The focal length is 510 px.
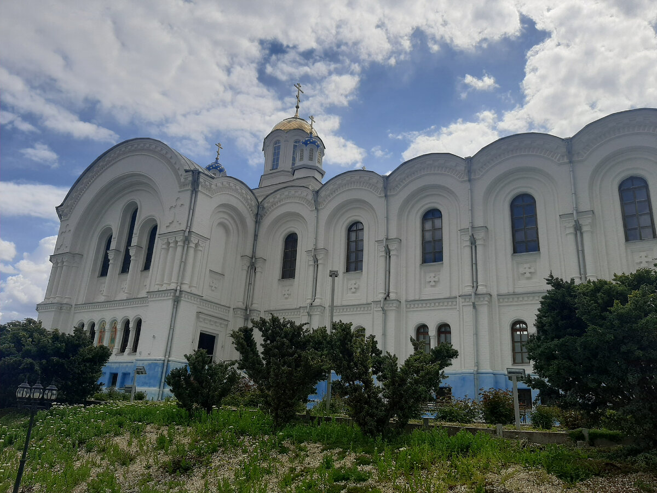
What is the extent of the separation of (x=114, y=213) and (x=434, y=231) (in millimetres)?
16785

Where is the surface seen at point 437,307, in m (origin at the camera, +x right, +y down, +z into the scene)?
(4.35, 2.43, 20.28)

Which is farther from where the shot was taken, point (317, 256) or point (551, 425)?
point (317, 256)

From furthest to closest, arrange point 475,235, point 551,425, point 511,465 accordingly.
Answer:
point 475,235, point 551,425, point 511,465

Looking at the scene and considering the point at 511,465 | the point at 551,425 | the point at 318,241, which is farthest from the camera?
the point at 318,241

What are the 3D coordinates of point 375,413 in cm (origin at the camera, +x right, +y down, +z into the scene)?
(95, 335, 1023)

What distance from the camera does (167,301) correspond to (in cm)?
2178

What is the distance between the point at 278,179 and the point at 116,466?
78.0 feet

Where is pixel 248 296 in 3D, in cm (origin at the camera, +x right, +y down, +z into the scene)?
(-391, 243, 2502)

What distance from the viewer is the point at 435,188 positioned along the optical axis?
2188 centimetres

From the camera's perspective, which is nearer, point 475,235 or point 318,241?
point 475,235

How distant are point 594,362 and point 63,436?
39.4 feet

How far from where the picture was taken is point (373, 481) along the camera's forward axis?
27.0 feet

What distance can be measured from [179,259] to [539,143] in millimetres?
15676

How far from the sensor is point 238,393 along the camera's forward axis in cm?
1842

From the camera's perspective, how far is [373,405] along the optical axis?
10.4 m

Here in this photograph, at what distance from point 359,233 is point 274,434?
13.3 m

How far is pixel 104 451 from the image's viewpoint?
11500 mm

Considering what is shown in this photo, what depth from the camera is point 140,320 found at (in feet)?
76.6

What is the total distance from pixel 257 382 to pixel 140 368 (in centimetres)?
928

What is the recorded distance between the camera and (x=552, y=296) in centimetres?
1026

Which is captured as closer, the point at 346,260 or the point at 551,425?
the point at 551,425

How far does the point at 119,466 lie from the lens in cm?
1054
